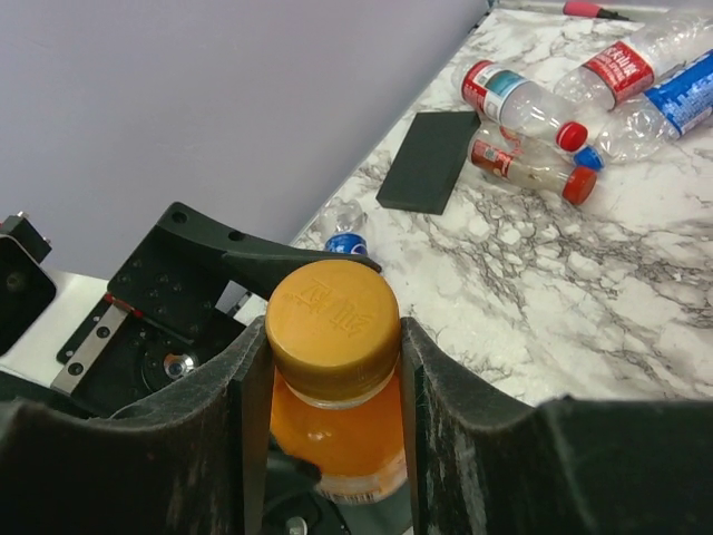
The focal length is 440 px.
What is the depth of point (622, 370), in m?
0.406
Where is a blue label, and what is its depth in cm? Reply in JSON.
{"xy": [684, 99], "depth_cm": 45.1}
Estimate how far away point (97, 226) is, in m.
0.565
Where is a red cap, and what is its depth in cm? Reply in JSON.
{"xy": [583, 178], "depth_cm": 47.1}
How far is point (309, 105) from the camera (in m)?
0.663
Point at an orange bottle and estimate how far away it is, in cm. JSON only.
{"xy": [332, 326], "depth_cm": 12.1}
